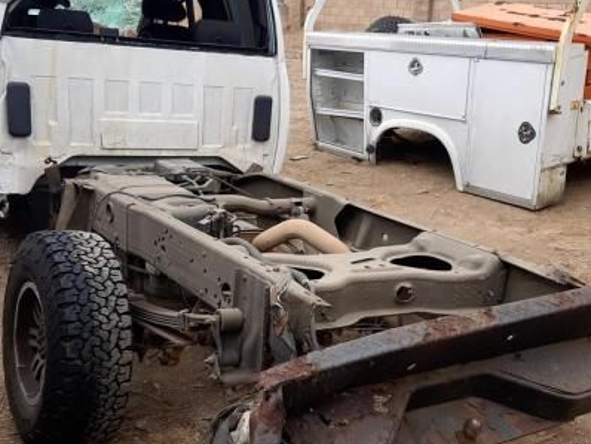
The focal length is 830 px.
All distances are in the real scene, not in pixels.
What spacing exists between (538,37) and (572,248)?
1.97 meters

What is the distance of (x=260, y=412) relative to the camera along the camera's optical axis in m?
2.11

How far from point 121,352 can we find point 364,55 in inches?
215

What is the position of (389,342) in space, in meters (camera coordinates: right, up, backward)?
(0.27, -0.34, -2.35)

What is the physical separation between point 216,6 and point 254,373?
306 centimetres

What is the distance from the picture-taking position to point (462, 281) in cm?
316

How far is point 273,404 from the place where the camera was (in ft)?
6.96

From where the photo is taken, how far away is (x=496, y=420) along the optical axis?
2619 millimetres

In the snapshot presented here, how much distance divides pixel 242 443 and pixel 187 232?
1136 millimetres

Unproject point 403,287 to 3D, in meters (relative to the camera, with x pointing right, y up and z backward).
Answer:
(0.40, -0.24, -3.07)

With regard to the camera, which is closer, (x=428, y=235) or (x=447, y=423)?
(x=447, y=423)

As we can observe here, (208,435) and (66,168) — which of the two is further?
(66,168)

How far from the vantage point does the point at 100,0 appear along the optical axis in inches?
220

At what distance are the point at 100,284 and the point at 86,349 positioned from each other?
257 mm

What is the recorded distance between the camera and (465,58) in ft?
22.3

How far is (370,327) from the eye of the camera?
3226mm

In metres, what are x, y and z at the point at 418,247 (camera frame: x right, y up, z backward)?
(0.51, -0.11, -3.50)

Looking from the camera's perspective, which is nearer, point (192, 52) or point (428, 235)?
point (428, 235)

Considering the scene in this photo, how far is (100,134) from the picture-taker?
4.59 metres

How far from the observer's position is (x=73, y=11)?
452 cm

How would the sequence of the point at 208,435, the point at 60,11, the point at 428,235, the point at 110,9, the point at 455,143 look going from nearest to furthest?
the point at 208,435
the point at 428,235
the point at 60,11
the point at 110,9
the point at 455,143

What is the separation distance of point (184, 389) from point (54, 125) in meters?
1.67

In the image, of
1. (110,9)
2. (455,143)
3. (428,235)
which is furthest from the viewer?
(455,143)
